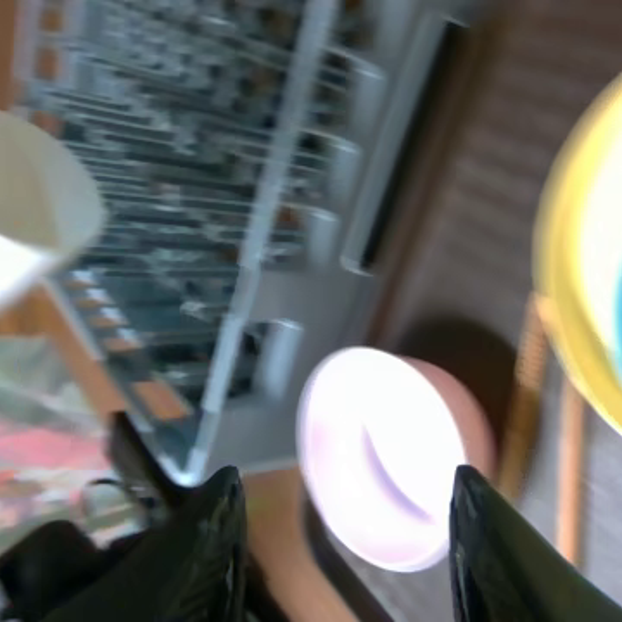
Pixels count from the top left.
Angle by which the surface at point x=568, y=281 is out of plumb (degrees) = 35°
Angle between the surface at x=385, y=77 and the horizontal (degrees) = 79°
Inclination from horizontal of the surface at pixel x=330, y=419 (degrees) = 67°
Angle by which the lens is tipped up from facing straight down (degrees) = 49°
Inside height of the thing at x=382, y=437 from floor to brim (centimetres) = 4.1 cm
